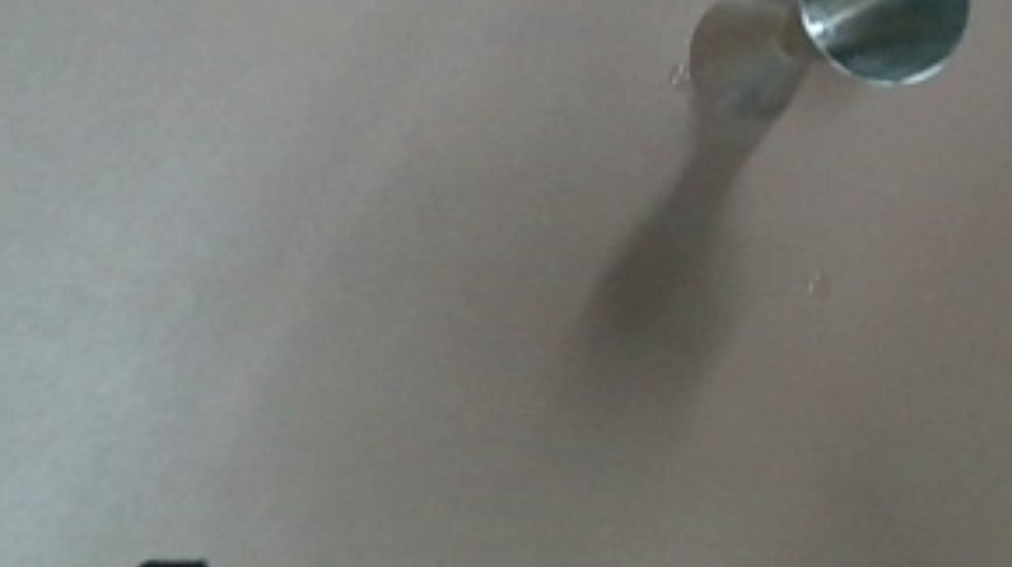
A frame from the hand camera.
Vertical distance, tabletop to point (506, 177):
0mm
